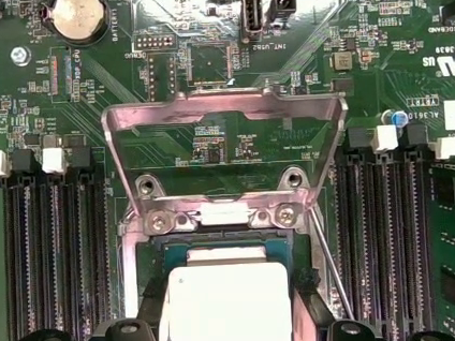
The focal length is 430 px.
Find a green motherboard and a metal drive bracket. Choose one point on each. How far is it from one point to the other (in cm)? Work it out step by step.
Green motherboard: pixel (414, 29), depth ≈ 16.7 cm
Metal drive bracket: pixel (280, 208), depth ≈ 15.8 cm
Offset in the image plane ≈ 8.8 cm
Depth offset = 16.7 − 15.8 = 0.9 cm
Total distance = √(offset in the image plane² + depth offset²) = √(8.8² + 0.9²) = 8.8 cm
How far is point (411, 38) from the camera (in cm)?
16.7
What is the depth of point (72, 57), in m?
0.166
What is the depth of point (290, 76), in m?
0.166
